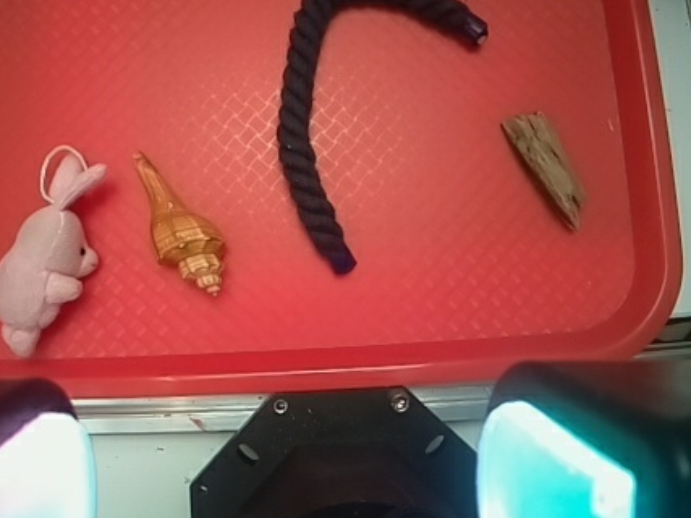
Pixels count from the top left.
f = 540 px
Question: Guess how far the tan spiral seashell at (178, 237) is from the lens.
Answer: 26.7cm

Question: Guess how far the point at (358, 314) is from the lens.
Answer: 29.5cm

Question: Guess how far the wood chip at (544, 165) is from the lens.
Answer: 29.7cm

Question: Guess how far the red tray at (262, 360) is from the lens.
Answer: 28.0cm

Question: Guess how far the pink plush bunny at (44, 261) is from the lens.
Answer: 24.9cm

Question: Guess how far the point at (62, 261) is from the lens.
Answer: 25.4cm

